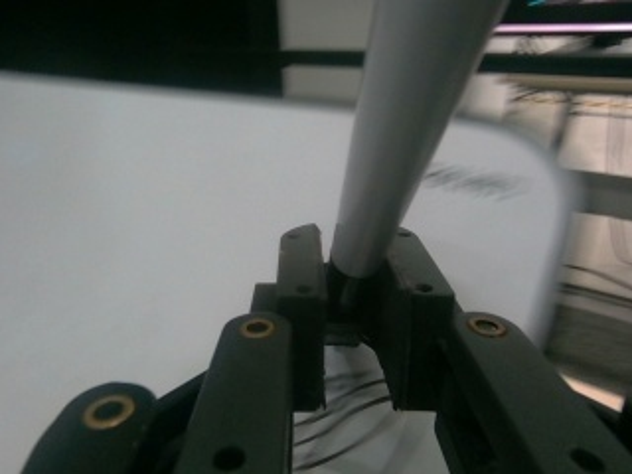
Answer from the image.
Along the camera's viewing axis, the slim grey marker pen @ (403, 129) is 5.3 cm out.
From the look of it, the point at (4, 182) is 22.6 cm from the camera.
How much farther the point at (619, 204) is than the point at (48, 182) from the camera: 122.9 cm.
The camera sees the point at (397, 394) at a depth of 7.8 cm.
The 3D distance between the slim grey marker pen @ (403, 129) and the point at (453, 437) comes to 5.1 cm.
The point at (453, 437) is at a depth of 7.1 cm.
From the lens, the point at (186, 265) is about 15.0 cm away.
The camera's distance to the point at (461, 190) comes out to 12.0 cm.
